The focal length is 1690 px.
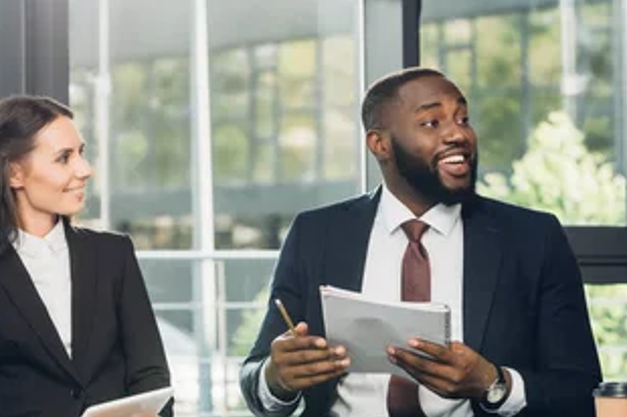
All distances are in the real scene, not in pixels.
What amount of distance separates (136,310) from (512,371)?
713 millimetres

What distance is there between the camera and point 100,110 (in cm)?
373

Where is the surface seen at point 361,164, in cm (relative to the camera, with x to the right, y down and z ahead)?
(11, -10, 408)

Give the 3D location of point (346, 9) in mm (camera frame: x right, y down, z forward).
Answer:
(80, -482, 4092)

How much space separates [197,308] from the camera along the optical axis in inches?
151

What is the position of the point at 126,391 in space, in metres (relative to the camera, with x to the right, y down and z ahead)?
(-0.35, 0.35, 3.18)

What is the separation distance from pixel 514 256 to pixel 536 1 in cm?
124

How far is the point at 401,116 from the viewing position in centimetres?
334

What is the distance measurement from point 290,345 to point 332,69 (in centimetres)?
123

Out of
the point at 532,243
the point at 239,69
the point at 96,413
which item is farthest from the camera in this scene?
the point at 239,69

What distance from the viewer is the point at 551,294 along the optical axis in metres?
3.27

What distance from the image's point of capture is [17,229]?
10.5ft

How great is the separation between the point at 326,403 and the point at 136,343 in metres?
0.38

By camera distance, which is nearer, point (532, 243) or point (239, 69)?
point (532, 243)

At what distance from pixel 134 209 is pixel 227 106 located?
33 centimetres

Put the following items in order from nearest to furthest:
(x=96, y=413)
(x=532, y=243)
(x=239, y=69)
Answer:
(x=96, y=413) < (x=532, y=243) < (x=239, y=69)

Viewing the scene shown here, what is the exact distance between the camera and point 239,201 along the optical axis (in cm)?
392

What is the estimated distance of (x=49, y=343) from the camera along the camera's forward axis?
3077 millimetres

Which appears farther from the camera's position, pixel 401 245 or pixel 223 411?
pixel 223 411

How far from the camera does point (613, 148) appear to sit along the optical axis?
4.48 meters

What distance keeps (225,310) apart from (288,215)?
0.28 m

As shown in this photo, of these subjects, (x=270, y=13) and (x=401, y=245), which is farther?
(x=270, y=13)

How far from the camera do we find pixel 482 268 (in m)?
3.25
